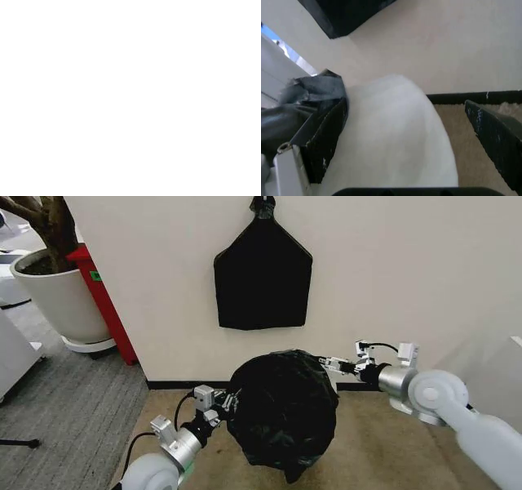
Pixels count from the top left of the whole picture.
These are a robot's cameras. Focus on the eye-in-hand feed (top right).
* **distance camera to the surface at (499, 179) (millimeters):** 386
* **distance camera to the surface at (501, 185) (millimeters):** 379
